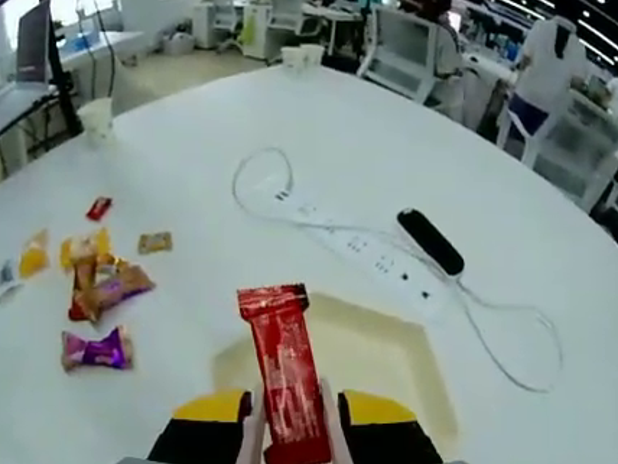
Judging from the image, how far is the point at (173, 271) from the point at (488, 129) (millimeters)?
2638 mm
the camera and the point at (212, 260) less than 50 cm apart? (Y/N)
Y
